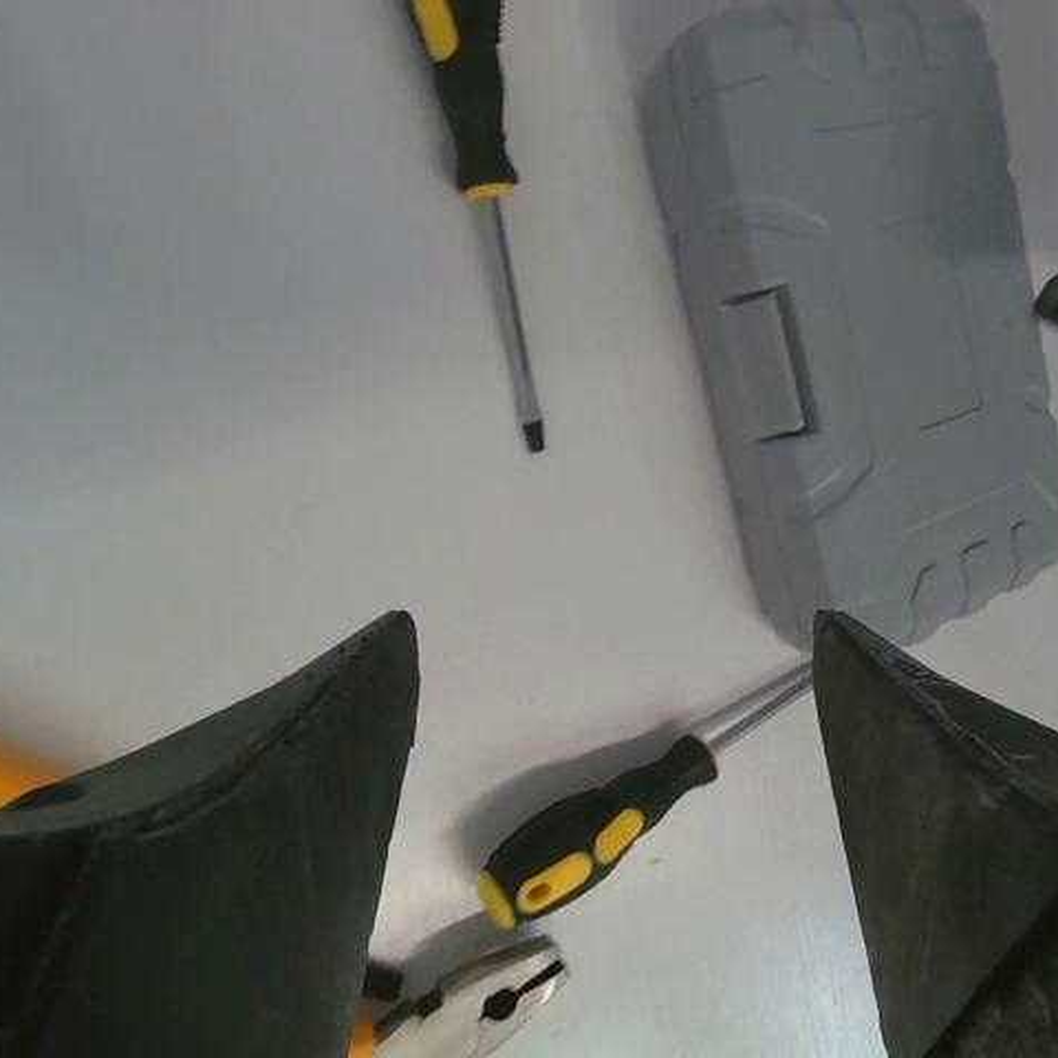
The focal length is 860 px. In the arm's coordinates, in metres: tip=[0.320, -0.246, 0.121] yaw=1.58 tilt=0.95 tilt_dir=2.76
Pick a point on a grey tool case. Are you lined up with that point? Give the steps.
Grey tool case: pixel (843, 214)
Going straight down, the gripper lands at: (435, 589)
Gap right in the picture ≈ 0.109 m
Gap up in the picture ≈ 0.108 m
Picture right, in the arm's axes = (cos(yaw), sin(yaw)) = (cos(1.58), sin(1.58)) = (-0.009, 1.000)
Picture up, in the arm's axes = (-sin(yaw), cos(yaw)) = (-1.000, -0.009)
Move = gap right × picture right + gap up × picture up = 0.109 × (-0.009, 1.000) + 0.108 × (-1.000, -0.009) = (-0.109, 0.108) m
Goal = tip + move = (0.320, -0.246) + (-0.109, 0.108) = (0.211, -0.138) m
Length of the move = √((-0.109)² + 0.108²) = 0.153 m
Lined up (within 0.02 m)? 0.153 ≥ 0.02, so no
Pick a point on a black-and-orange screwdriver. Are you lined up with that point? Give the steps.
Black-and-orange screwdriver: pixel (567, 847)
Going straight down, the gripper lands at: (435, 589)
Gap right in the picture ≈ 0.031 m
Gap up in the picture ≈ -0.075 m
Picture right, in the arm's axes = (cos(yaw), sin(yaw)) = (cos(1.58), sin(1.58)) = (-0.009, 1.000)
Picture up, in the arm's axes = (-sin(yaw), cos(yaw)) = (-1.000, -0.009)
Move = gap right × picture right + gap up × picture up = 0.031 × (-0.009, 1.000) + (-0.075) × (-1.000, -0.009) = (0.075, 0.032) m
Goal = tip + move = (0.320, -0.246) + (0.075, 0.032) = (0.395, -0.214) m
Length of the move = √(0.075² + 0.032²) = 0.082 m
Lined up (within 0.02 m)? 0.082 ≥ 0.02, so no
